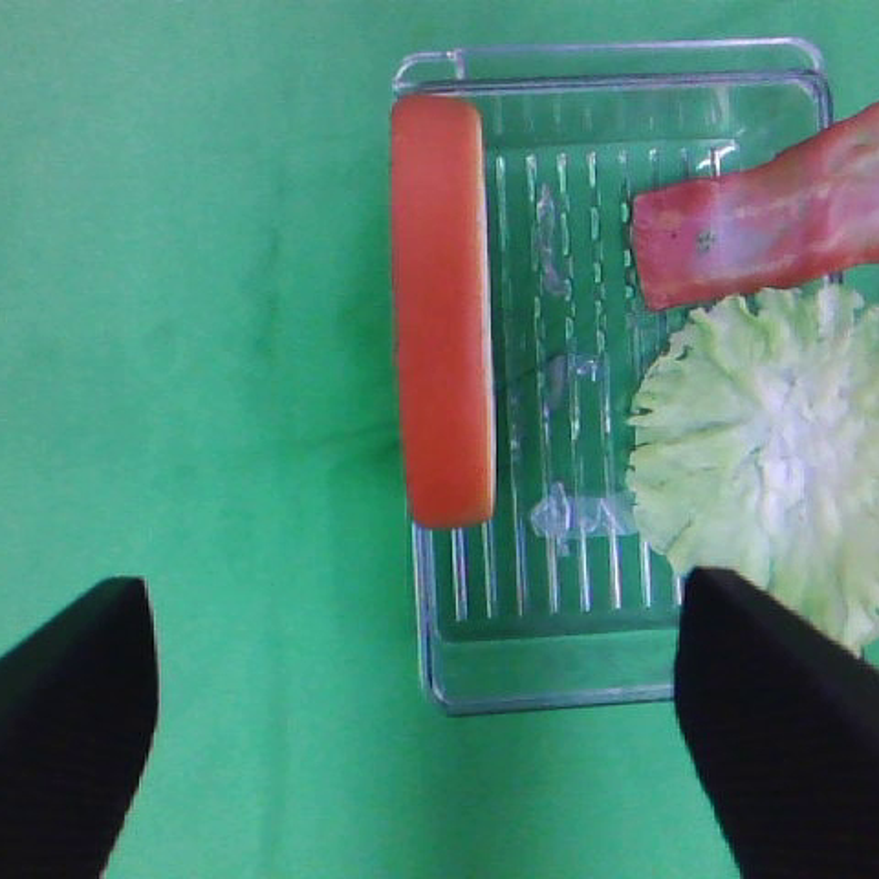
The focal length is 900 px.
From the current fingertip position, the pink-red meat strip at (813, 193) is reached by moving 0.13 m right, 0.03 m up and 0.18 m forward.
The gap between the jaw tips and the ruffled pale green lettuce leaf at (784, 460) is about 0.22 m.
